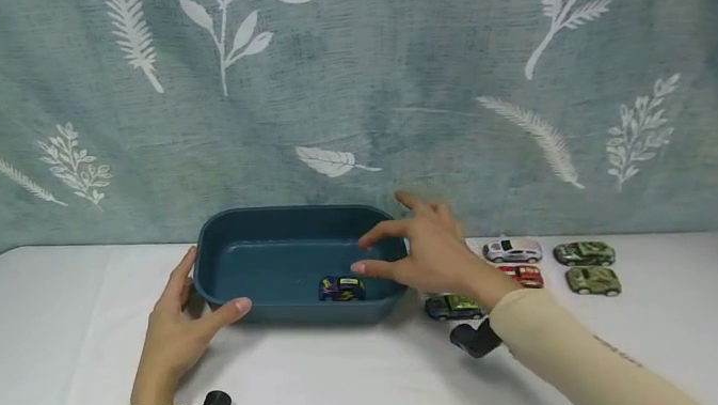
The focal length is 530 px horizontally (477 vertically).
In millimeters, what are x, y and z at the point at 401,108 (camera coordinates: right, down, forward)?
(43, -109, 580)

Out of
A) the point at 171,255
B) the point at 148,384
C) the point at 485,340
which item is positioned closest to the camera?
the point at 148,384

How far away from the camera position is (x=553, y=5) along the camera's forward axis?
49.2 cm

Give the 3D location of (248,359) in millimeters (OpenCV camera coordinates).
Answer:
(-121, 194, 572)

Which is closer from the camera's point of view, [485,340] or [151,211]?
[485,340]

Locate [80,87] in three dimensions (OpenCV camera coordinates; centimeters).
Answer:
(-27.6, -12.9, 48.8)

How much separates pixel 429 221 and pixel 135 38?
35.6 cm

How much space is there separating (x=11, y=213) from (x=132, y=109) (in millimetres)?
275

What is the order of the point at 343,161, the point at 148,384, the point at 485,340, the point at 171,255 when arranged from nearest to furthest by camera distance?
the point at 148,384, the point at 485,340, the point at 343,161, the point at 171,255

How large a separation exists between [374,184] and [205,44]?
28.6 centimetres

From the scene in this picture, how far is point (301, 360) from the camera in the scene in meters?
0.581

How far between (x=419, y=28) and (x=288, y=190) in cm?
25.9

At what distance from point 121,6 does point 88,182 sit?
255mm

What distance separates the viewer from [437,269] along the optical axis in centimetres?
52.1

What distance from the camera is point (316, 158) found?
0.602 m

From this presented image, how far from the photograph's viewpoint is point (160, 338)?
1.673 ft

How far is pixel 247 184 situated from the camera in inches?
25.35

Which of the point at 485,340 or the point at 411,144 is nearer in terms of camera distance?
the point at 485,340

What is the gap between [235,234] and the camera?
70.4 centimetres

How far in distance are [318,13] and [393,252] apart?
0.328m

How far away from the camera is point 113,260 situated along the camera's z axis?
669mm

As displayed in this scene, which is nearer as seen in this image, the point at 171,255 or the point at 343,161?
the point at 343,161

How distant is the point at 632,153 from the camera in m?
0.656
